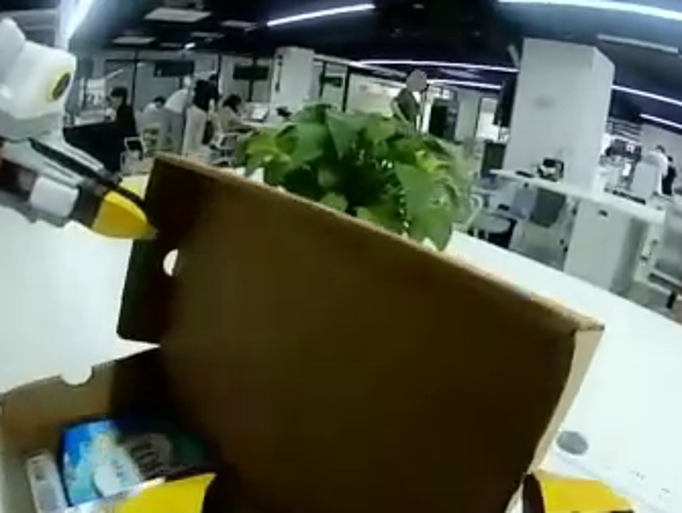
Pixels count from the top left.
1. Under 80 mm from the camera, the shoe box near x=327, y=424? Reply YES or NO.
NO
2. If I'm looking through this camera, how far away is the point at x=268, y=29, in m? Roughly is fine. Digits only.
6.08
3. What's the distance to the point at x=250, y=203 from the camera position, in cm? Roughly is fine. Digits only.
22
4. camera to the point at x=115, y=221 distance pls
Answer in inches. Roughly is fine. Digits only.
10
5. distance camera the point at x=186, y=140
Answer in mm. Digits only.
5424
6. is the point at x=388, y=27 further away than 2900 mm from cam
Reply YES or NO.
YES
